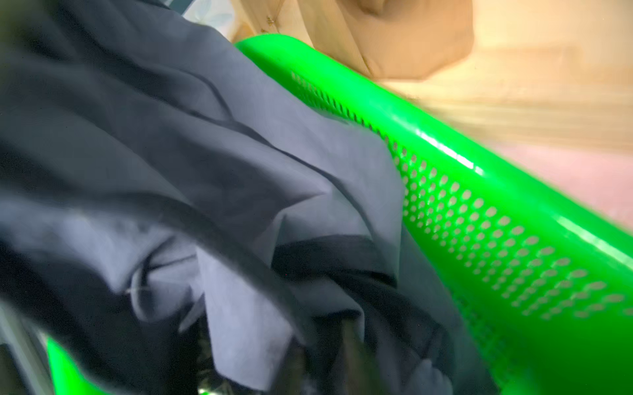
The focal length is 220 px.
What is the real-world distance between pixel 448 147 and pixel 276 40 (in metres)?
0.157

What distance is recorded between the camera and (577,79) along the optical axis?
0.671ft

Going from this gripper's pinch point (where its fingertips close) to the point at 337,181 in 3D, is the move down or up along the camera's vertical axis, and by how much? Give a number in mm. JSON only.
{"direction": "up", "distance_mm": 64}

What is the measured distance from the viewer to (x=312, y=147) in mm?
145

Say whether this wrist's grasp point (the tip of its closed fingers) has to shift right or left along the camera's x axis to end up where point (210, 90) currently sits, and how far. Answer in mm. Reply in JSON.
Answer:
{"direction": "left", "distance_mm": 79}

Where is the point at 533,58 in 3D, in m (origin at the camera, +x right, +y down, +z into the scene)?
(0.213, -0.137, 0.221)

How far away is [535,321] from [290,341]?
0.540 feet

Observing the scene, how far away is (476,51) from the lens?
0.784 feet

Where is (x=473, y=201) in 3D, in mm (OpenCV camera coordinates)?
(88, -2, 128)

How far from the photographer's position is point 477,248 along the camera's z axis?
0.486ft

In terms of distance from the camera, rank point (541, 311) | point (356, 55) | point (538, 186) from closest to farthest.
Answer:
1. point (538, 186)
2. point (541, 311)
3. point (356, 55)

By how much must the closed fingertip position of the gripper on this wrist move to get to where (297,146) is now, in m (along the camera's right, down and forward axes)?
(-0.015, -0.087, 0.052)

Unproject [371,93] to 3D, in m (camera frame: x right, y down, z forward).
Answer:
(0.033, -0.067, 0.144)

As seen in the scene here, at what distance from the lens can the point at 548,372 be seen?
15.2 cm

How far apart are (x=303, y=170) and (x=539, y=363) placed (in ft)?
0.677

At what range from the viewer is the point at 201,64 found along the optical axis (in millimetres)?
159

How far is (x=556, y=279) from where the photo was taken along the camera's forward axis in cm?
11.7

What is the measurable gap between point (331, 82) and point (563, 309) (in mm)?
188

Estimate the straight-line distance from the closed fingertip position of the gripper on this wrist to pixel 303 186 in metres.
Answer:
0.075

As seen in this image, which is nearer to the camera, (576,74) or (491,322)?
(491,322)

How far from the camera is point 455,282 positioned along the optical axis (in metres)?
0.183

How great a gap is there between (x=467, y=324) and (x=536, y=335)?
0.131 feet

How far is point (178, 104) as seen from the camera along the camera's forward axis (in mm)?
158

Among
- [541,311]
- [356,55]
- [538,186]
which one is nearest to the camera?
[538,186]

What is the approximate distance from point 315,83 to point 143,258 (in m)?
0.148

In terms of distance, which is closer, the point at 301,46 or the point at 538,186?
the point at 538,186
